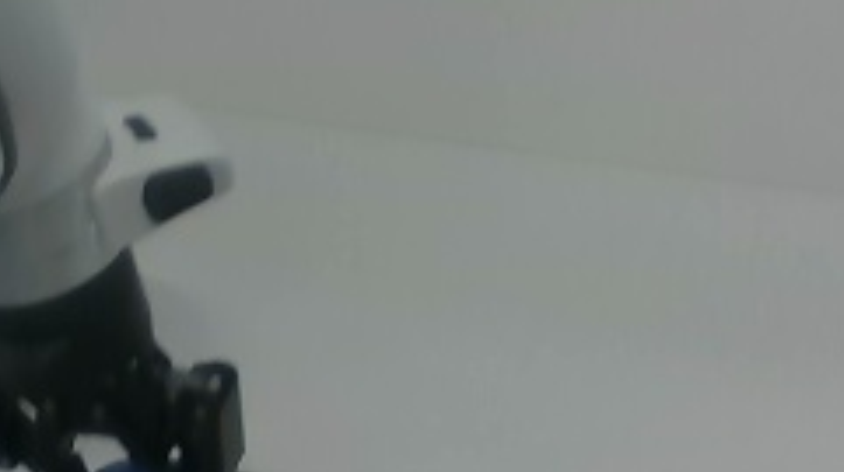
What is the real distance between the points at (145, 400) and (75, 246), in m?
0.100
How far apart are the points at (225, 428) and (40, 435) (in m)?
0.090
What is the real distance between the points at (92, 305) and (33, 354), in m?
0.035
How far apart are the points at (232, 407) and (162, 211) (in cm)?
10.8
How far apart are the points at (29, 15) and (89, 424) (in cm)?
22.4
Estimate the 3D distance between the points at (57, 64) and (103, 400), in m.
0.174
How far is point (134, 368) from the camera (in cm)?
93.0
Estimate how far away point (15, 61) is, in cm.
82.1
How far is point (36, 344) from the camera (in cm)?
90.2
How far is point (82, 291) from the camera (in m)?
0.895
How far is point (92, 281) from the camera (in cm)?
89.9
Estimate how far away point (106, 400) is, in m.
0.941
